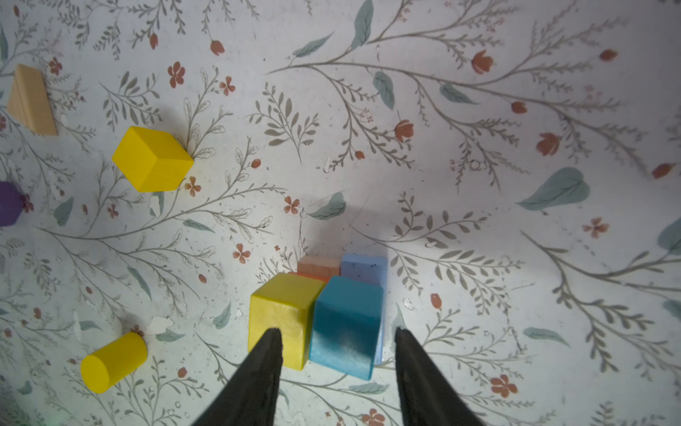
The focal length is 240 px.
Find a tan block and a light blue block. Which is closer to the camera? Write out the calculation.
Tan block: at (320, 267), depth ≈ 15.2 cm
Light blue block: at (348, 305), depth ≈ 10.8 cm
Compare the depths: 10.8 < 15.2
Closer: light blue block
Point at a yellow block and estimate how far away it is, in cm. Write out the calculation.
Location: (282, 302)
Opposite edges: (249, 311), (311, 325)
Apparent size = √((311 - 249)² + (325 - 311)²) = 64 px
Real size ≈ 3.0 cm
Depth = focal length · real size / apparent size = 240 · 3.0 / 64 = 11.2 cm
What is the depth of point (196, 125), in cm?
18.0
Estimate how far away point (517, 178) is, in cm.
13.6
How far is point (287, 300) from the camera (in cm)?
11.1
